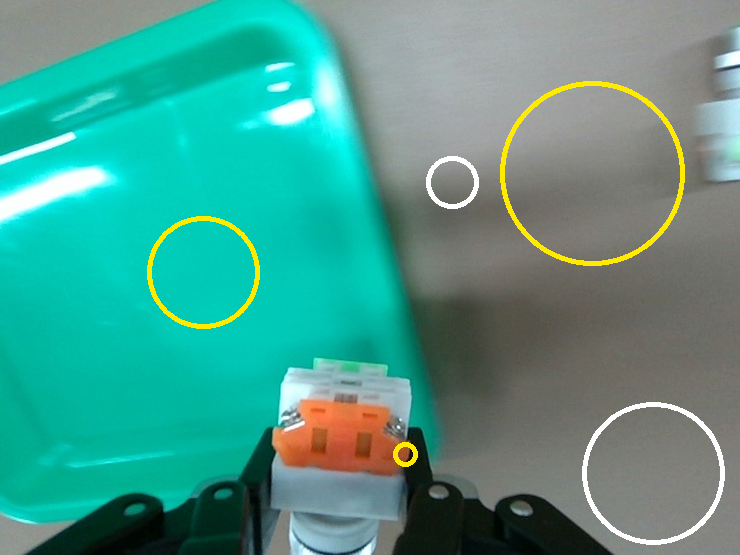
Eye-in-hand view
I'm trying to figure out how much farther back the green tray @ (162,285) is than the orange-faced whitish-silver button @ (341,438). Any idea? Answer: Estimated 15.9 cm.
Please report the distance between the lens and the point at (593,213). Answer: 23.1 cm or so.
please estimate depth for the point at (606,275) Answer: It's 23.8 cm away.
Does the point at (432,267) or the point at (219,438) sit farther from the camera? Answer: The point at (219,438) is deeper.
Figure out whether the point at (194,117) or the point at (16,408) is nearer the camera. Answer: Going with the point at (194,117).
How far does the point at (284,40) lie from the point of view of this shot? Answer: I'd say 20.9 cm.
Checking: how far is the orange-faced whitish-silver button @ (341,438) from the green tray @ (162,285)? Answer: About 20.2 cm apart.
